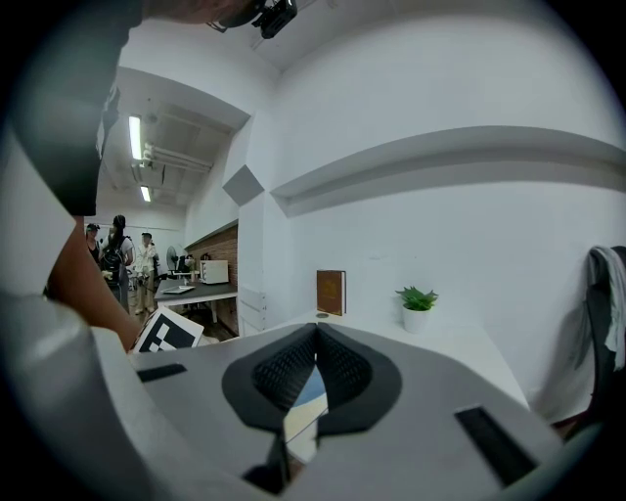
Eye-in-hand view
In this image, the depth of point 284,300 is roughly 0.948 m.
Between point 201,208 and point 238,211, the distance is 1.843 m.
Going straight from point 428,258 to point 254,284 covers 0.961 m.
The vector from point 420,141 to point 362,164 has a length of 0.276 m.
